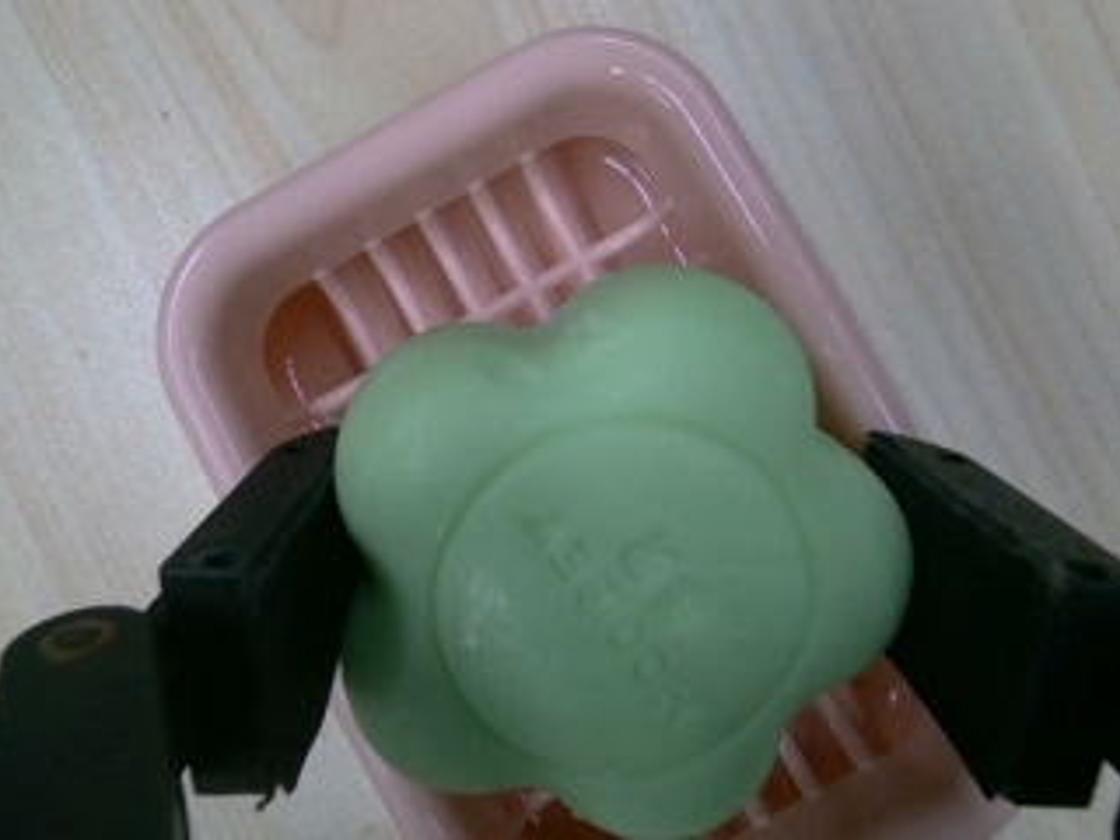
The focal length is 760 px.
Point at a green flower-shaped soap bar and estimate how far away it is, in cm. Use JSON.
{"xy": [635, 547], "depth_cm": 6.5}
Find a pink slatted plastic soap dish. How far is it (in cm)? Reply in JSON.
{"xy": [568, 169], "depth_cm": 11.1}
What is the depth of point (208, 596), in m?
0.064
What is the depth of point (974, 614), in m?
0.074
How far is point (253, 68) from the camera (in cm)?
13.3
